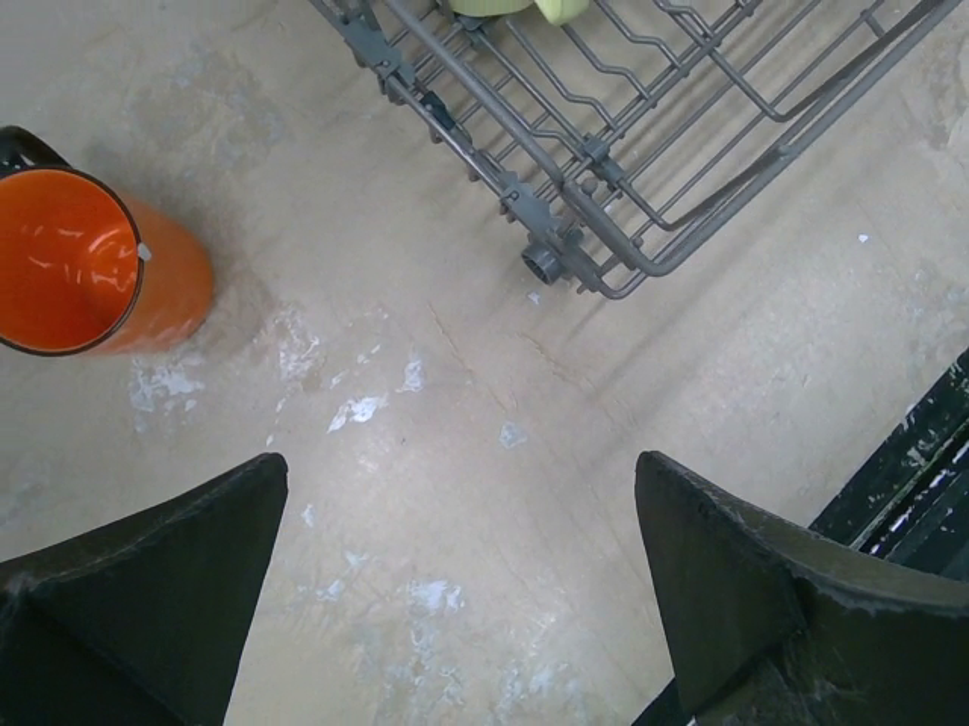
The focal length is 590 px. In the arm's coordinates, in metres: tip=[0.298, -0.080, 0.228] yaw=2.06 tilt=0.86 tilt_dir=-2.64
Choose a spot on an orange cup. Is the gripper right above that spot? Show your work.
Orange cup: at (84, 266)
Going straight down, the gripper lands at: (479, 417)
Offset right in the image ≈ -0.232 m
Offset up in the image ≈ 0.088 m
Image right, in the arm's axes = (cos(yaw), sin(yaw)) = (cos(2.06), sin(2.06)) = (-0.470, 0.883)
Image up, in the arm's axes = (-sin(yaw), cos(yaw)) = (-0.883, -0.470)
Move = offset right × image right + offset up × image up = -0.232 × (-0.470, 0.883) + 0.088 × (-0.883, -0.470) = (0.031, -0.246) m
Target = tip + move = (0.298, -0.080) + (0.031, -0.246) = (0.329, -0.326) m
Length of the move = √(0.031² + (-0.246)²) = 0.248 m
Lined up (within 0.02 m)? 0.248 ≥ 0.02, so no
